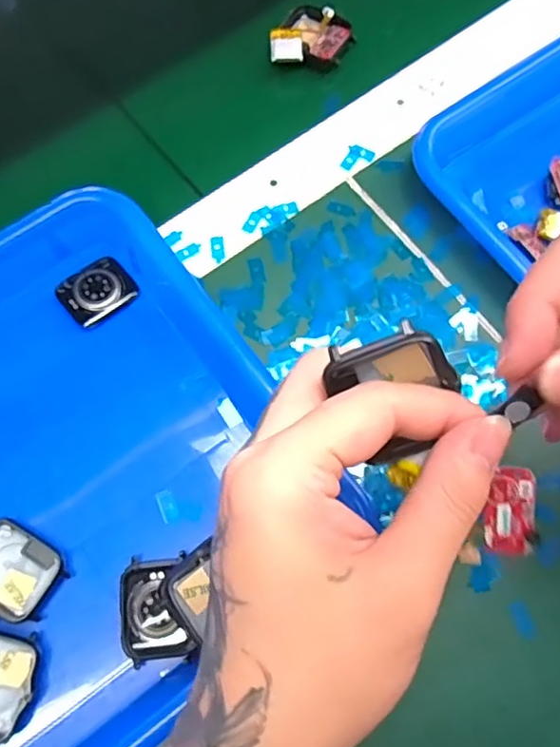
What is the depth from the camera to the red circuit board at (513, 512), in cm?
19.0
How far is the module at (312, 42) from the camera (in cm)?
38.7
